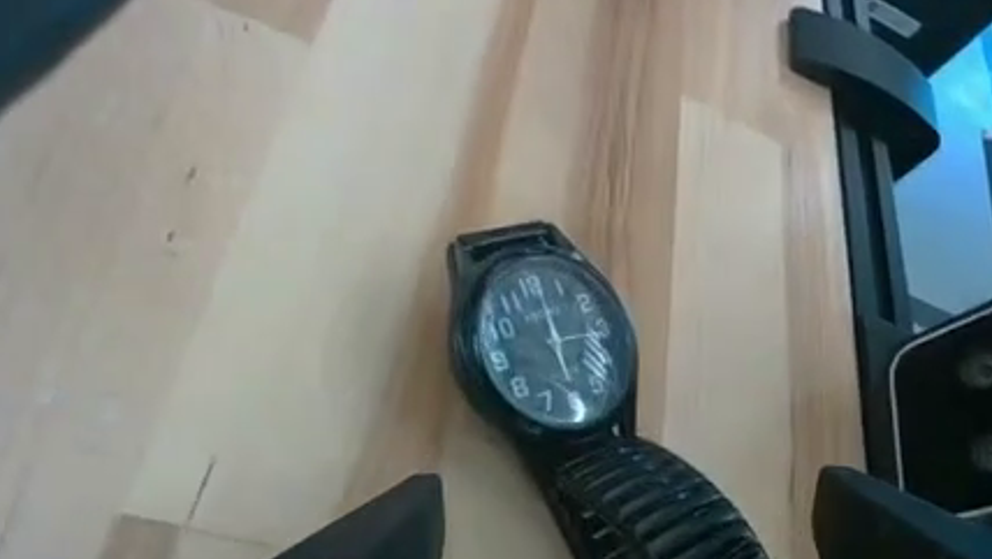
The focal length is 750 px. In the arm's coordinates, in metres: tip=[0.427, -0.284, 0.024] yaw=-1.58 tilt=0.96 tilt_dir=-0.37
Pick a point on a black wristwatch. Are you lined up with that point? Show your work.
Black wristwatch: at (601, 474)
Where the gripper would land if lowered straight down: (603, 522)
Gap right in the picture ≈ 0.001 m
Gap up in the picture ≈ 0.008 m
Picture right, in the arm's axes = (cos(yaw), sin(yaw)) = (cos(-1.58), sin(-1.58)) = (-0.009, -1.000)
Picture up, in the arm's axes = (-sin(yaw), cos(yaw)) = (1.000, -0.009)
Move = gap right * picture right + gap up * picture up = 0.001 * (-0.009, -1.000) + 0.008 * (1.000, -0.009) = (0.008, -0.001) m
New position = tip + move = (0.427, -0.284) + (0.008, -0.001) = (0.435, -0.285) m
Distance to move = sqrt(0.008^2 + (-0.001)^2) = 0.008 m
Lined up (within 0.02 m)? 0.008 < 0.02, so yes
